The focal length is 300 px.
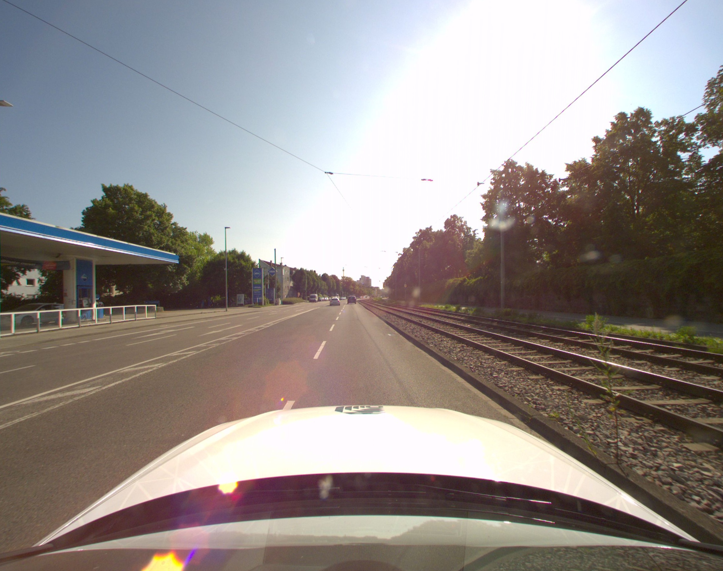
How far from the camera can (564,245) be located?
2659 centimetres

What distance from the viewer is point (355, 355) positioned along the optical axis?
7560 mm

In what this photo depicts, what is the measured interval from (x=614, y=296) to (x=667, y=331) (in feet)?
23.4

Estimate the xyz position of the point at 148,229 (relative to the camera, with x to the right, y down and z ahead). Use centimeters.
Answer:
(-2663, -690, 3640)

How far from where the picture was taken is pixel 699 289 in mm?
12419

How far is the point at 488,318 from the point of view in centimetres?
1773

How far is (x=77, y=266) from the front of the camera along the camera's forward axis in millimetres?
20408

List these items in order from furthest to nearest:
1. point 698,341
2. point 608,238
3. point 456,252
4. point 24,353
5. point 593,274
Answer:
point 456,252
point 608,238
point 593,274
point 24,353
point 698,341

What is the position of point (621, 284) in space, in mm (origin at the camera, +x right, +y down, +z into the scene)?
(13571, -21, 15788)

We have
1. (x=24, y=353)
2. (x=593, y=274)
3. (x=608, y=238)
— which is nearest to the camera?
(x=24, y=353)

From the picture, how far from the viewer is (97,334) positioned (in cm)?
1471

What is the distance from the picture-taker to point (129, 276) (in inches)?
1425

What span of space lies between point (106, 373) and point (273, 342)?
4.47m

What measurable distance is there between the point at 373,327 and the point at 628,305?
44.2 ft

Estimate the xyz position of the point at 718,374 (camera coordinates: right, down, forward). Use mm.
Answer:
(6484, 1609, 5476)

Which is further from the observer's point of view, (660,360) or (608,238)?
(608,238)

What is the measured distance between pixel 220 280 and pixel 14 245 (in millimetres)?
38552

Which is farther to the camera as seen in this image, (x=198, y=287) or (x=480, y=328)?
(x=198, y=287)

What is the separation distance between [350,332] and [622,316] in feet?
46.4

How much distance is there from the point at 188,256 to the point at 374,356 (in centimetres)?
4168

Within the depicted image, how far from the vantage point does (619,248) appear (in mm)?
18519

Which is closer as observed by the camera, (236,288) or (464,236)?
(236,288)

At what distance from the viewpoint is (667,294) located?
13693mm
